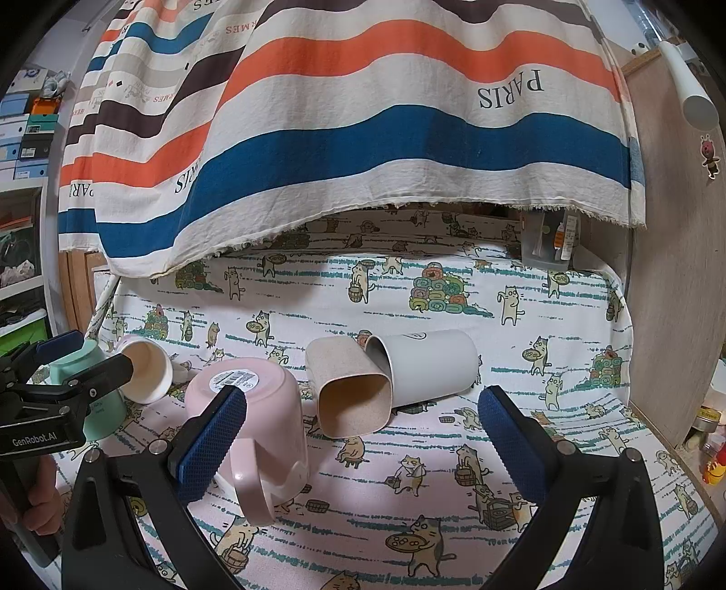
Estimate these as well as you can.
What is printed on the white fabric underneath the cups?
It is printed with cartoon cats, some carrying baskets, along with teal lines.

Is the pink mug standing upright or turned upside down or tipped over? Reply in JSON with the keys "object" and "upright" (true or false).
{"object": "pink mug", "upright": false}

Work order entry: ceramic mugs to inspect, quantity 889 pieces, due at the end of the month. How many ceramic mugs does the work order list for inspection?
889 pieces

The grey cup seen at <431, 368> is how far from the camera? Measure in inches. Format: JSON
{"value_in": 10.6}

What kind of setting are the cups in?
The cups are in an indoor space on a fabric-covered surface, with a striped cloth hanging above and shelves off to the left.

